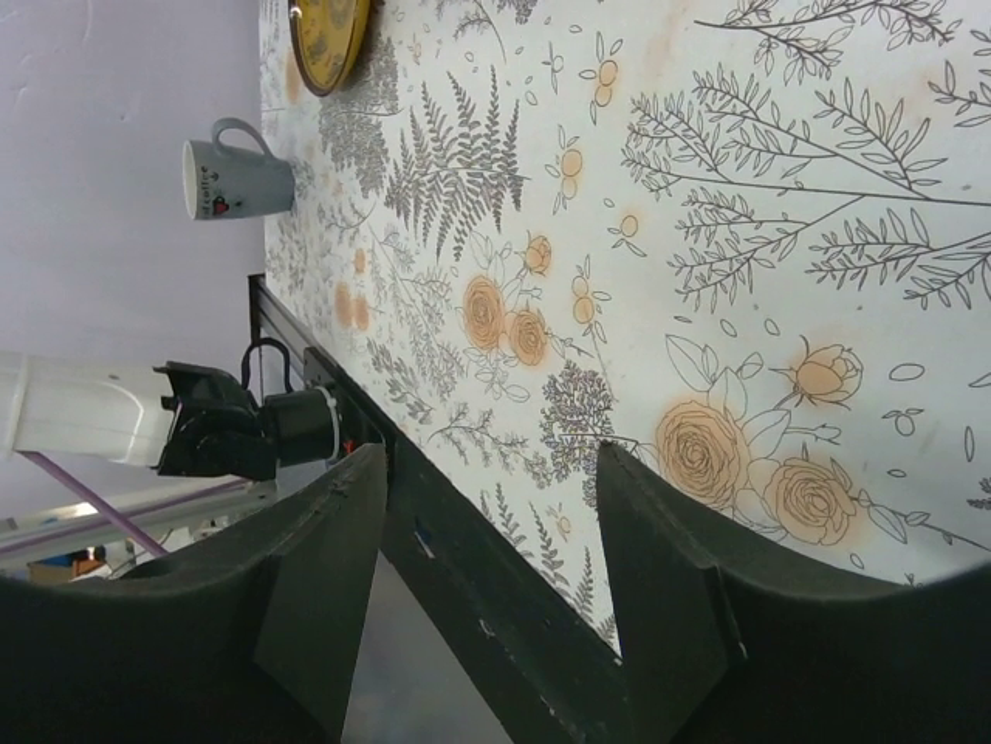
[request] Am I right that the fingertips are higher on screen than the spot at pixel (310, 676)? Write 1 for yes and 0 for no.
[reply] 1.
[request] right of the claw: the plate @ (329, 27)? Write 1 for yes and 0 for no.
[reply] 0
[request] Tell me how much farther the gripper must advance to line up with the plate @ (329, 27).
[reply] 15.7in.
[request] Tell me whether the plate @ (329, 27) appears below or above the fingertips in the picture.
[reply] Above.
